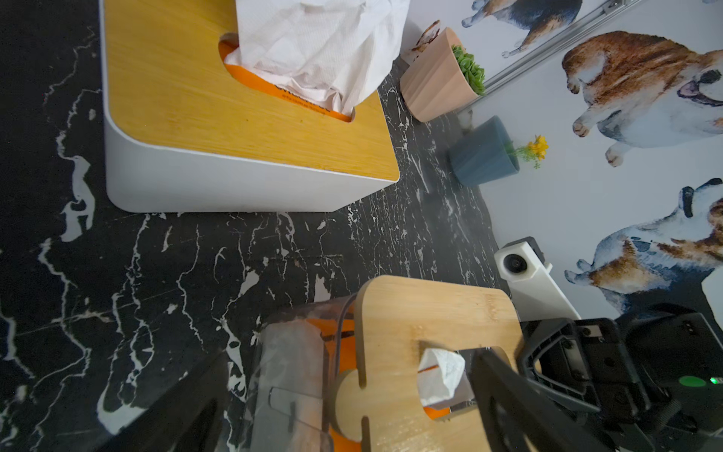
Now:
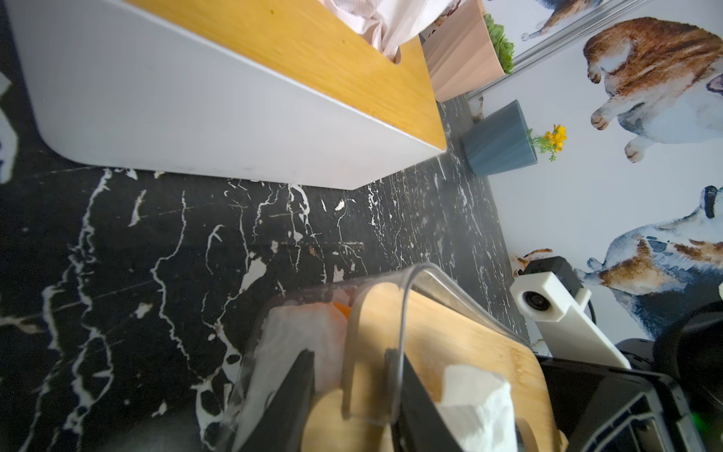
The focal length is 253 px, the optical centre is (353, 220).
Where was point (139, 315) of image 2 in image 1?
[169, 312]
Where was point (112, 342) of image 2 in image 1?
[153, 329]
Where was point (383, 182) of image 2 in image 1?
[362, 202]
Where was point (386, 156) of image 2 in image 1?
[347, 189]
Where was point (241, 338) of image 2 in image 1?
[240, 329]
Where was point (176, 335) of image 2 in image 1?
[194, 326]
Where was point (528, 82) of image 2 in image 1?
[512, 95]
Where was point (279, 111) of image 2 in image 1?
[256, 175]
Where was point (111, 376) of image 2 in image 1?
[153, 351]
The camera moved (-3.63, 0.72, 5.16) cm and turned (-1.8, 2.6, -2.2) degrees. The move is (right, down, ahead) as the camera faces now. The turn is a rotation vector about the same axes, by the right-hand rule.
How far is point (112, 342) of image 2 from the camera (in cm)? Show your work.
Same point in image 1: (153, 329)
Lens distortion: small, but non-square pixels can throw off triangulation
Depth by eye: about 10.6 cm
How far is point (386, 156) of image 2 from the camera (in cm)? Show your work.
Same point in image 1: (347, 189)
Lens distortion: small
Corrected for the turn = (347, 189) rotated by (1.8, -2.6, 2.2) degrees = (337, 180)
Shift in x = 337 - 386 = -49 px
Pixels from centre = 337 - 353 = -16 px
Depth = (focal length * move right - pixels from centre * move ahead) / shift = (253 * (-3.63) - (-16) * 5.16) / (-49) = (-918.39 - (-82.56)) / (-49) = -835.83 / (-49) = 17.1 cm
